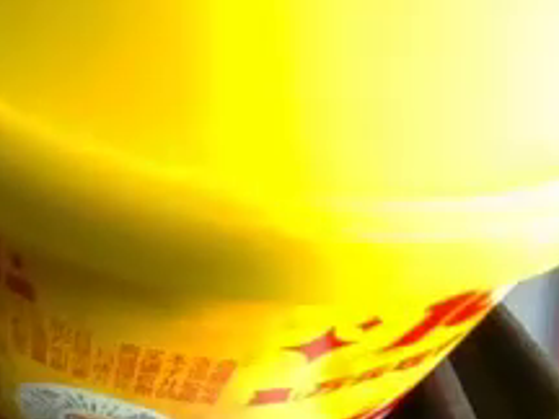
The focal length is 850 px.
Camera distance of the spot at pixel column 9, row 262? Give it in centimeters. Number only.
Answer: 5.4
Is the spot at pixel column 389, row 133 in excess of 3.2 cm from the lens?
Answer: Yes
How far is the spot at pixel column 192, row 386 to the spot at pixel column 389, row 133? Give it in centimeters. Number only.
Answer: 2.5
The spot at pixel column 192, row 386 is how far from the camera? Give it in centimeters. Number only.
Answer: 6.2
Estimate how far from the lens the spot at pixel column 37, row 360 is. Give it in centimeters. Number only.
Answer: 6.4
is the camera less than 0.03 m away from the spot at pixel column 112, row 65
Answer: No
